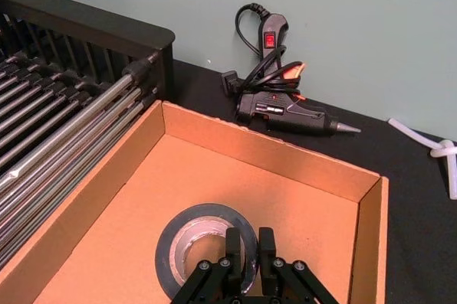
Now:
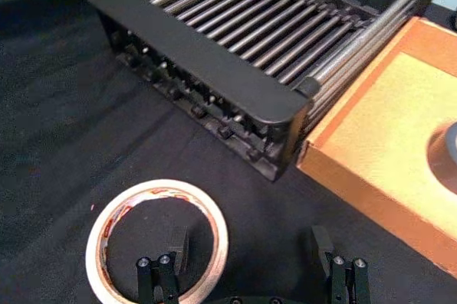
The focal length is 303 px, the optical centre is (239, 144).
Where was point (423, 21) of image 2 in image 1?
[169, 105]
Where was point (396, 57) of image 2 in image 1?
[162, 140]
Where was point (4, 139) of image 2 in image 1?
out of view
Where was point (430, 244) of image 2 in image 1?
out of view
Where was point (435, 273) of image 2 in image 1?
out of view
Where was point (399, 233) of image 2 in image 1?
out of view
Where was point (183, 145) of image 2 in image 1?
out of view
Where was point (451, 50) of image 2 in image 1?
[204, 129]
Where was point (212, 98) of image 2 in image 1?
out of view
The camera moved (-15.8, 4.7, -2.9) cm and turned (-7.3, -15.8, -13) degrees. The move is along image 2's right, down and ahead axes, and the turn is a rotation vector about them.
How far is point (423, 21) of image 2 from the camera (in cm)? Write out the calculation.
Same point in image 1: (169, 105)
Lens distortion: small
With the camera's turn undone = (169, 105) rotated by (7.3, 15.8, 13) degrees = (267, 61)
Shift in x = 267 - 423 = -156 px
Pixels from centre = 267 - 239 = 28 px
Depth = (focal length * move right - pixels from centre * move ahead) / shift = (303 * (-15.8) - 28 * (-2.9)) / (-156) = (-4787.4 - (-81.2)) / (-156) = -4706.2 / (-156) = 30.2 cm
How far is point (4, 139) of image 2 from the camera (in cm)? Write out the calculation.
Same point in image 1: out of view, so can't triangulate
Depth ~ 25.8 cm
